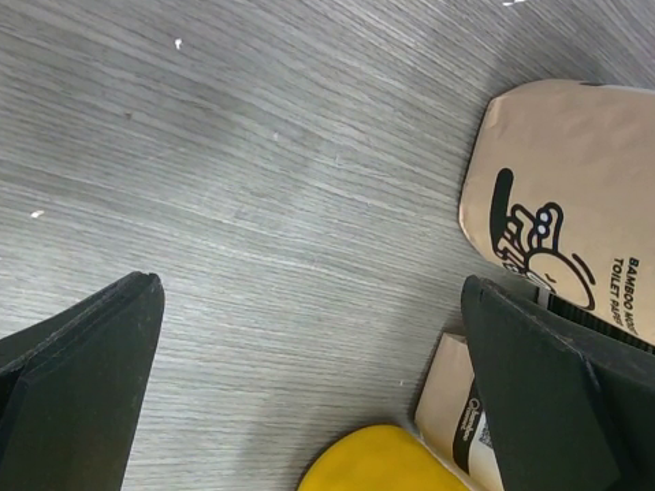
(1) Would pushing the yellow mug away from the printed tan roll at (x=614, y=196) send it rightward in this image?
Solution: no
(2) Which direction, as seen by the camera, would carry the printed tan roll away from the yellow mug rather than toward it: left or right?
Solution: right
(3) If the photo were rotated 90 degrees clockwise, which would be further right: the yellow mug or the printed tan roll?
Solution: the printed tan roll
